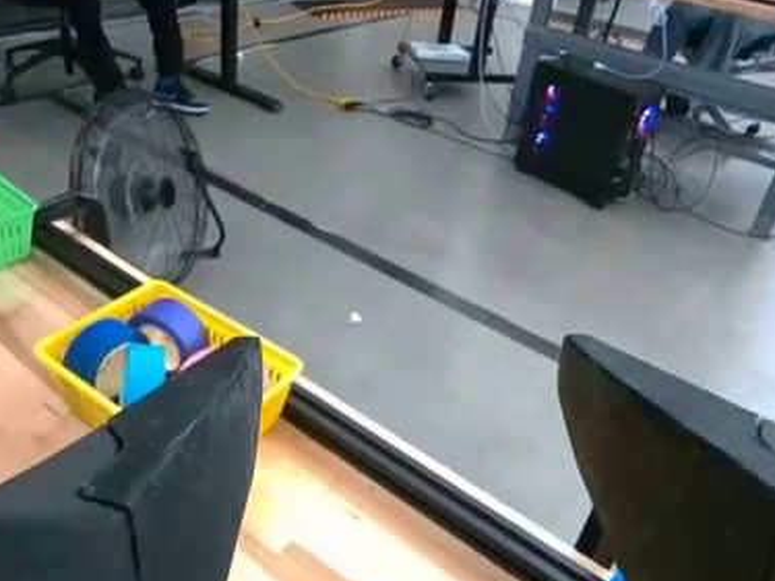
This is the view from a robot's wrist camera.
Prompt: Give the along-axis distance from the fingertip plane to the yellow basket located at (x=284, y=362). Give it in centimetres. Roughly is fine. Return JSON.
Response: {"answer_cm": 31}

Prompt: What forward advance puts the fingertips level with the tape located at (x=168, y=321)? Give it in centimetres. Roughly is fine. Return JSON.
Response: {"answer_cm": 34}

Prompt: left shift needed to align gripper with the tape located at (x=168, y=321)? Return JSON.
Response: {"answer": true}

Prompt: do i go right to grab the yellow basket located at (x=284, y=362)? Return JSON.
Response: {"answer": false}

